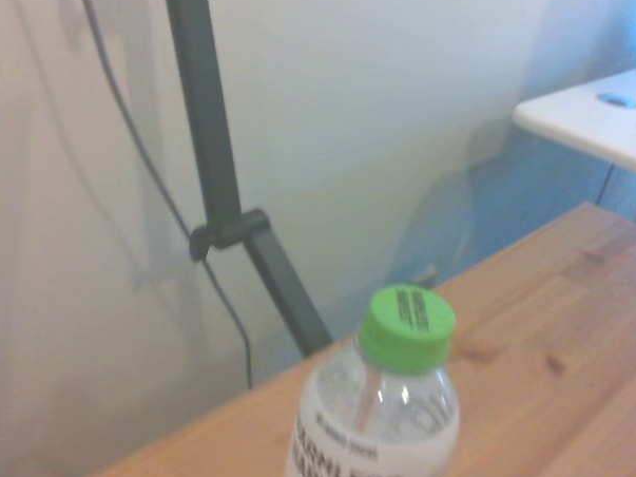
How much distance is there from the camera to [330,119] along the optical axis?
2.607 ft

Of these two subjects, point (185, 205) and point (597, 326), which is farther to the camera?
point (185, 205)

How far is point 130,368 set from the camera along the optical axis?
746 millimetres

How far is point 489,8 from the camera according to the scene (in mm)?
932

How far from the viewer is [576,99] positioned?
1.006 m

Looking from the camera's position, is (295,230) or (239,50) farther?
(295,230)

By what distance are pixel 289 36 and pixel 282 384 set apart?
1.290 feet

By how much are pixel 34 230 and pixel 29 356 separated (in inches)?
5.53

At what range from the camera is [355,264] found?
1.005 meters

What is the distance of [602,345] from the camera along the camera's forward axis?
0.523m

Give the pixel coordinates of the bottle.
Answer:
(381, 407)

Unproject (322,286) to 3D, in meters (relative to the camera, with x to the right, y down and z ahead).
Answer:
(0.006, 0.072, 0.967)

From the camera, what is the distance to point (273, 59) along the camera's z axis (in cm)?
68.4

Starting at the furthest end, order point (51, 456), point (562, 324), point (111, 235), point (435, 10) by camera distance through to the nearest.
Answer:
point (435, 10) → point (51, 456) → point (111, 235) → point (562, 324)

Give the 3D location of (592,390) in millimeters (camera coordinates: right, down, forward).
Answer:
(199, 111, 477)

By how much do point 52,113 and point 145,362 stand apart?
332 millimetres

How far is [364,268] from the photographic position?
40.58 inches

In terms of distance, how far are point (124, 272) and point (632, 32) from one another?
3.850 ft
